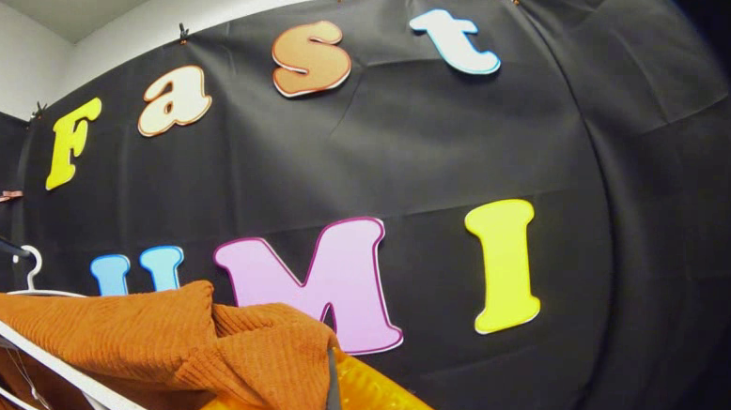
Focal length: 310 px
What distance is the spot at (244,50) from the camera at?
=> 0.676 m
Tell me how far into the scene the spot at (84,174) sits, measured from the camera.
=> 0.573 m
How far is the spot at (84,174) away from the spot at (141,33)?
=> 1.337 m
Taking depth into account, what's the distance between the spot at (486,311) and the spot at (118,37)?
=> 2.382 m
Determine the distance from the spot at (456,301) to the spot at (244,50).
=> 0.864 m
